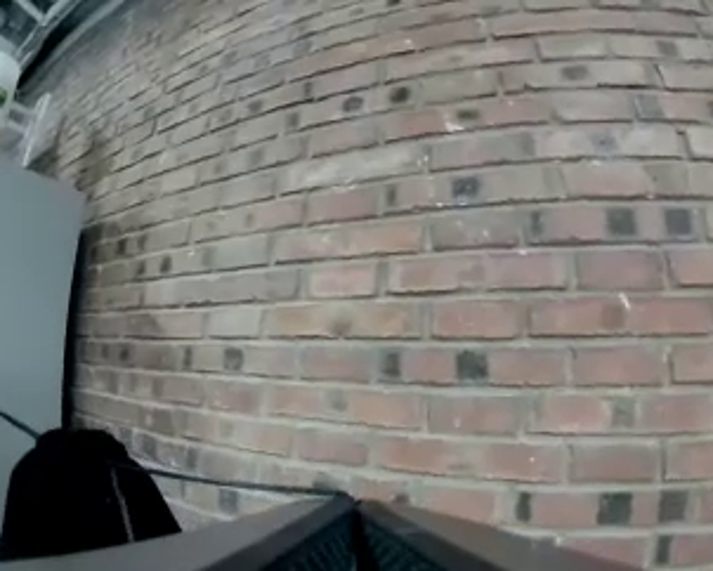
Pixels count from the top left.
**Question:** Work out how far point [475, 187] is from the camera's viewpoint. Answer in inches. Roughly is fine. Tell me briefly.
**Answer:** The camera is separated from point [475, 187] by 18 in.

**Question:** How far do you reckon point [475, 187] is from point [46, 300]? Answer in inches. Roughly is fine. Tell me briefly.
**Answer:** Straight-line distance, point [475, 187] to point [46, 300]: 32 in.

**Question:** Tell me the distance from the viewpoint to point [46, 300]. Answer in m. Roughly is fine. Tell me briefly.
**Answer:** The depth of point [46, 300] is 0.59 m.

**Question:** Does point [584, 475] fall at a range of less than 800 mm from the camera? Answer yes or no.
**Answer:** yes

